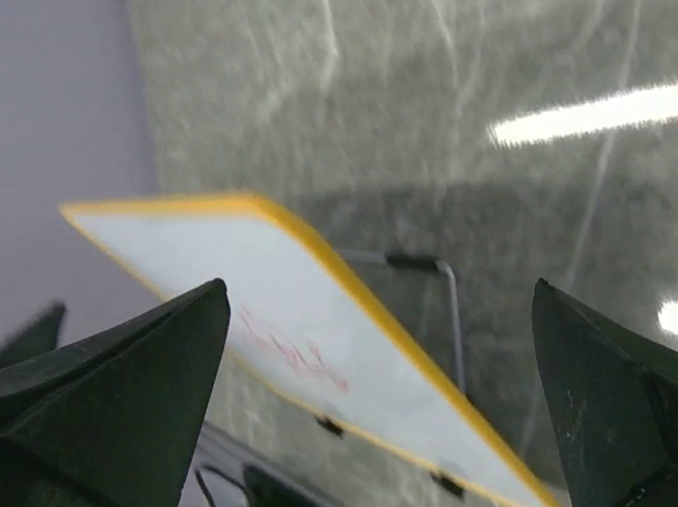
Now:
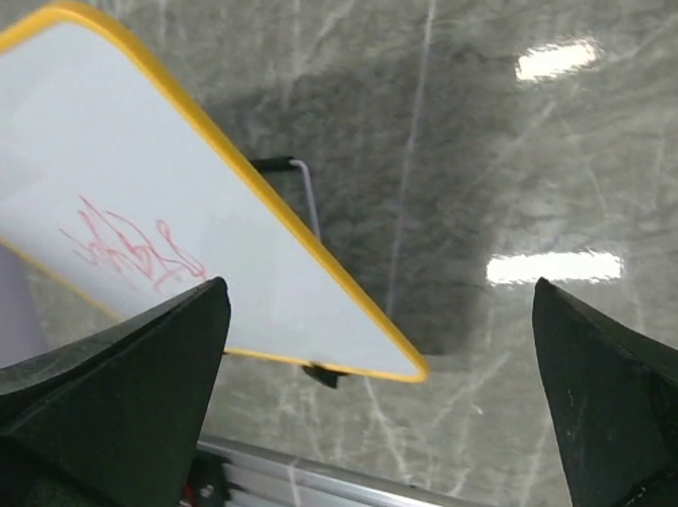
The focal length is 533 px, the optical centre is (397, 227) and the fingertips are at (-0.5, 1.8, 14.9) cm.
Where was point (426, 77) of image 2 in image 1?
[595, 210]
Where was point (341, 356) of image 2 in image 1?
[469, 470]
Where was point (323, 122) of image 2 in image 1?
[475, 231]
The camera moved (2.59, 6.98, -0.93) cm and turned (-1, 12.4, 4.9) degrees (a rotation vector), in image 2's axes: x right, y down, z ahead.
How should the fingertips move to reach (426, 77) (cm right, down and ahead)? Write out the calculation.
Same point in image 1: (595, 210)
Lens distortion: small
Corrected for the turn = (595, 210) rotated by (1, -12.4, -4.9) degrees = (470, 191)
Disparity in y = 191 - 77 = 114 px
Pixels from centre = 191 - 227 = -36 px
Depth = (focal length × move down - pixels from centre × move ahead) / disparity = (533 × 6.98 - (-36) × (-0.93)) / 114 = (3720.34 - 33.48) / 114 = 3686.86 / 114 = 32.3 cm
Right of the camera = (x - centre x) × depth / focal length = (426 - 397) × 32.3 / 533 = 1.8 cm
Down from the camera = (y - centre y) × depth / focal length = (77 - 227) × 32.3 / 533 = -9.1 cm
From the fingertips = (right, down, depth) - fingertips = (1.8, -9.1, 32.3) - (-0.5, 1.8, 14.9) = (2.3, -10.9, 17.4) cm
Between the fingers? no
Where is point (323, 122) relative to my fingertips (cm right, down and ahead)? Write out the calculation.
Same point in image 1: (475, 231)
Lens distortion: small
Corrected for the turn = (475, 231) rotated by (1, -12.4, -4.9) degrees = (359, 220)
Disparity in y = 220 - 122 = 98 px
Pixels from centre = 220 - 227 = -7 px
Depth = (focal length × move down - pixels from centre × move ahead) / disparity = (533 × 6.98 - (-7) × (-0.93)) / 98 = (3720.34 - 6.51) / 98 = 3713.83 / 98 = 37.9 cm
Right of the camera = (x - centre x) × depth / focal length = (323 - 397) × 37.9 / 533 = -5.3 cm
Down from the camera = (y - centre y) × depth / focal length = (122 - 227) × 37.9 / 533 = -7.5 cm
From the fingertips = (right, down, depth) - fingertips = (-5.3, -7.5, 37.9) - (-0.5, 1.8, 14.9) = (-4.8, -9.3, 23.0) cm
Between the fingers? no
